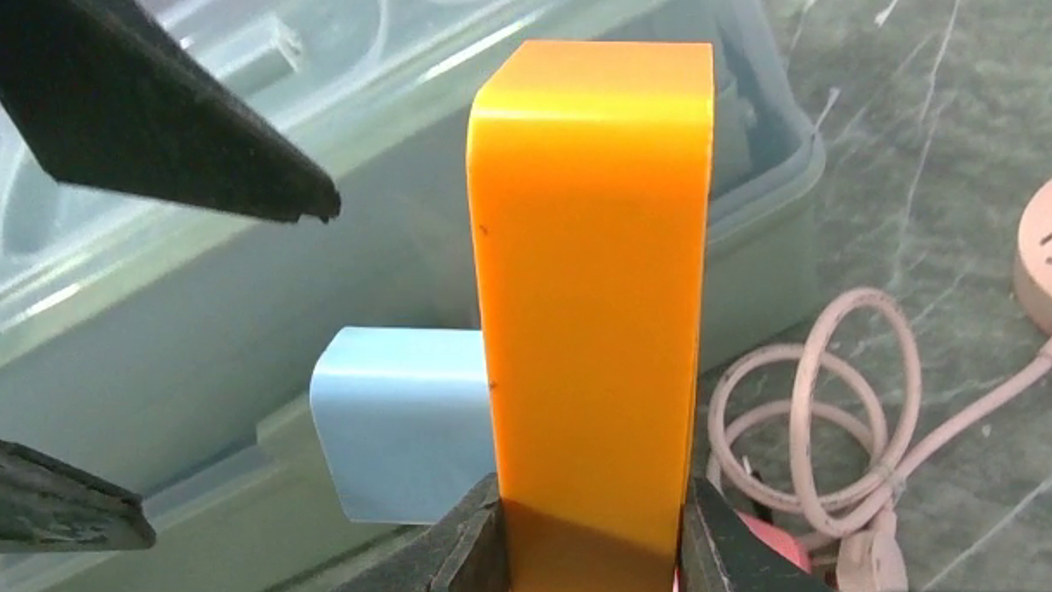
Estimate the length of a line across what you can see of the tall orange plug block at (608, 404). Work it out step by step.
Physical size: about 3.1 cm
Edges: (492, 396), (693, 410)
Size in pixels = sqrt((693 - 492)^2 + (410 - 396)^2) = 201 px
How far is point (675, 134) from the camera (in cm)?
9.2
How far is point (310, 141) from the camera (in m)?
0.258
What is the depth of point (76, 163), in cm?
18.5
